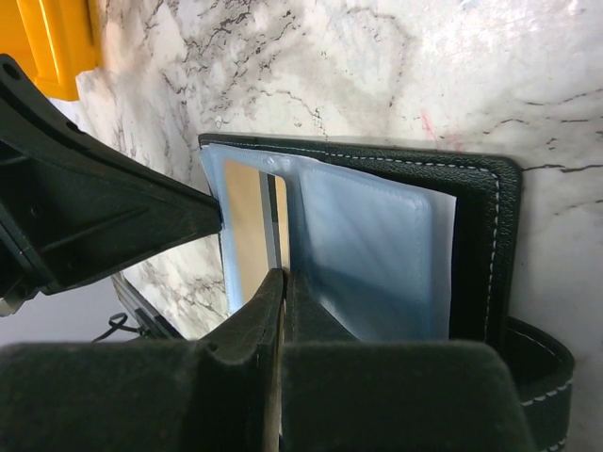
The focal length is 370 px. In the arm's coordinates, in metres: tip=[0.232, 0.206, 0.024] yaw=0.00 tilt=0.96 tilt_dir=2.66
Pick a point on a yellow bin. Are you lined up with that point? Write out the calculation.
Yellow bin: at (51, 35)
Where the gripper would land if lowered straight down: (311, 266)
Error right in the image ~ -0.232 m
Error up in the image ~ 0.090 m
Image right, in the arm's axes = (cos(yaw), sin(yaw)) = (cos(0.00), sin(0.00)) = (1.000, 0.000)
Image up, in the arm's axes = (-sin(yaw), cos(yaw)) = (0.000, 1.000)
Move = error right * image right + error up * image up = -0.232 * (1.000, 0.000) + 0.090 * (0.000, 1.000) = (-0.232, 0.090) m
Goal = tip + move = (0.232, 0.206) + (-0.232, 0.090) = (0.000, 0.296) m
Length of the move = sqrt((-0.232)**2 + 0.090**2) = 0.249 m
Lined up (within 0.02 m)? 0.249 >= 0.02, so no
